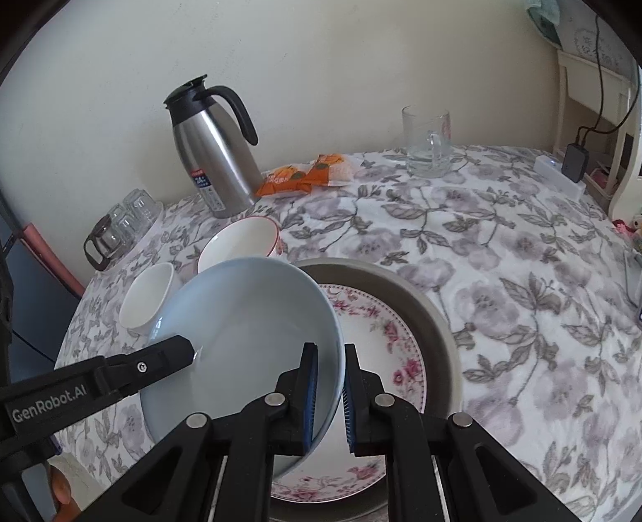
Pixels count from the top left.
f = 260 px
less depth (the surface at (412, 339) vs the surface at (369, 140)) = surface at (412, 339)
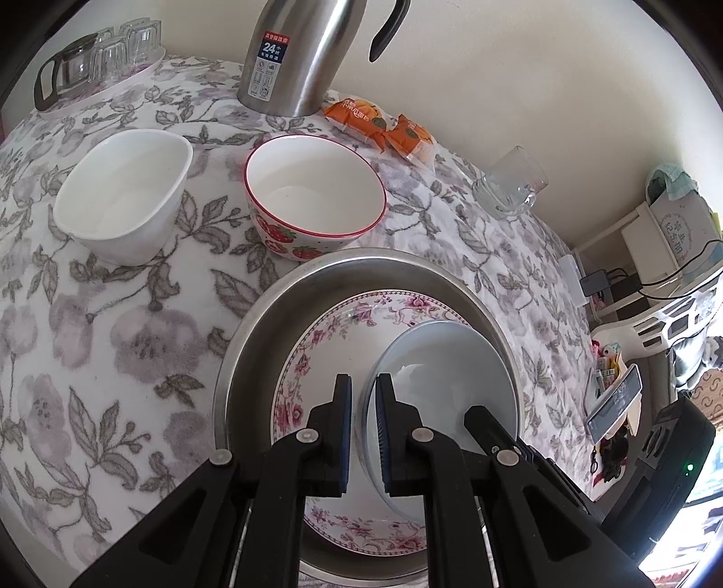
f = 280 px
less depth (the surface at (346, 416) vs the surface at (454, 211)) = surface at (346, 416)
